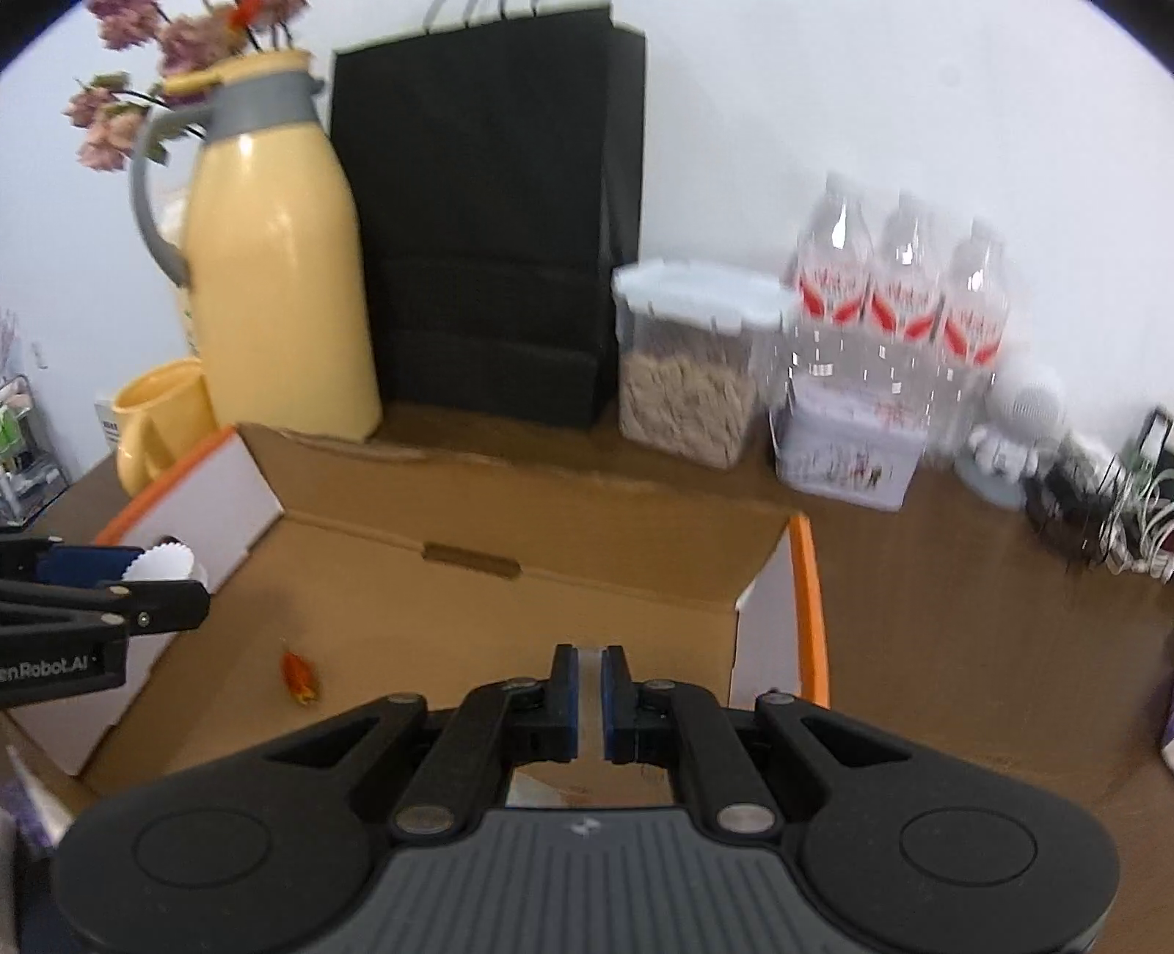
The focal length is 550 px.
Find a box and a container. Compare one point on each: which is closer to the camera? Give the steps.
Box: pixel (438, 574), depth ≈ 29.2 cm
Container: pixel (698, 329), depth ≈ 33.0 cm
Comparison: 29.2 < 33.0
Closer: box
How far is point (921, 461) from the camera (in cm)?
42.1
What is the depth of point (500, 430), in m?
0.43
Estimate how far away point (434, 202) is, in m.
0.35
